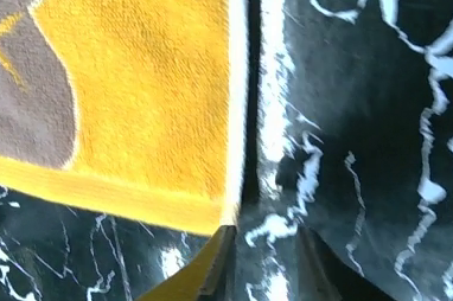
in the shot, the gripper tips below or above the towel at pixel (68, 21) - Below.
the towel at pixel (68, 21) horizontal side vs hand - Left.
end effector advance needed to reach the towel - 0.06 metres.
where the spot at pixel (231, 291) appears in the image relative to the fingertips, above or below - Below.
